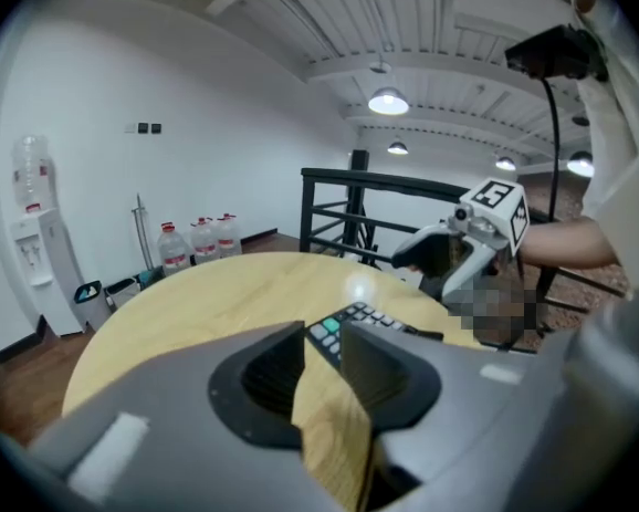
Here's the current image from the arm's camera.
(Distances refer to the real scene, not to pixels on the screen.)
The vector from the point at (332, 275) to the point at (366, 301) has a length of 10.1 centimetres.
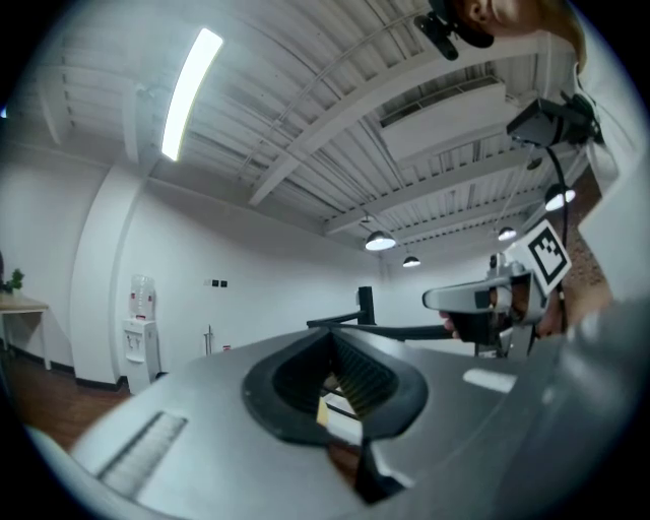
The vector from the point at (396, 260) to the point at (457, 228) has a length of 260.3 centimetres.
